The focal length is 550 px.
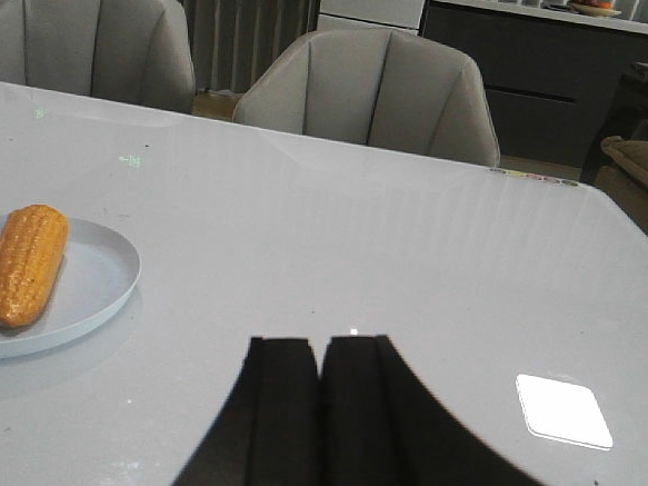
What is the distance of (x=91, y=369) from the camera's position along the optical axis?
35.7 cm

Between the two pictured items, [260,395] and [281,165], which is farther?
[281,165]

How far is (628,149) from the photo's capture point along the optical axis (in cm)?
151.6

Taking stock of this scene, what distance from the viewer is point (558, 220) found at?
0.716 metres

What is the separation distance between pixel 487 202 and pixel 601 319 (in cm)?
25.5

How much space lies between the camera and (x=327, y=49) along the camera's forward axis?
1.009m

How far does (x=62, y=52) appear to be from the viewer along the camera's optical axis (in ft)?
3.702

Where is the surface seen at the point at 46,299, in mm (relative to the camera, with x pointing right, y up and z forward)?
(-203, -41, 398)

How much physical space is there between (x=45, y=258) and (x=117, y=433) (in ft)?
0.532

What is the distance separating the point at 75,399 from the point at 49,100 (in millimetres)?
670

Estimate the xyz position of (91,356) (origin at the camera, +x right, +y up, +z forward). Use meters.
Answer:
(-0.156, -0.076, 0.368)

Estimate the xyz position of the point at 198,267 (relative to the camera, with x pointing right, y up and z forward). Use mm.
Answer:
(-112, -22, 487)

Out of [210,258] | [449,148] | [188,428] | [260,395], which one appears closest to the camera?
[260,395]

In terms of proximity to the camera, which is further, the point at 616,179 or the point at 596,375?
the point at 616,179

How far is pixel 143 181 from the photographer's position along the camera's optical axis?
2.079ft

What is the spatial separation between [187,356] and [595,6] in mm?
3143

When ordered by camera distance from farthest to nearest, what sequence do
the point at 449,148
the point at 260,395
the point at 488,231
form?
the point at 449,148 > the point at 488,231 > the point at 260,395

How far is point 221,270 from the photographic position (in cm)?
48.7

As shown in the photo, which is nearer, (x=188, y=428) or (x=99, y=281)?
(x=188, y=428)

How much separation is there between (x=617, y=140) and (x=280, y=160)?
1226 mm

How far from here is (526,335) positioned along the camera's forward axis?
1.546ft

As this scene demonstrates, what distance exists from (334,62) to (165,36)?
354 millimetres

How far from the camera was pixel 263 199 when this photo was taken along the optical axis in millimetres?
639
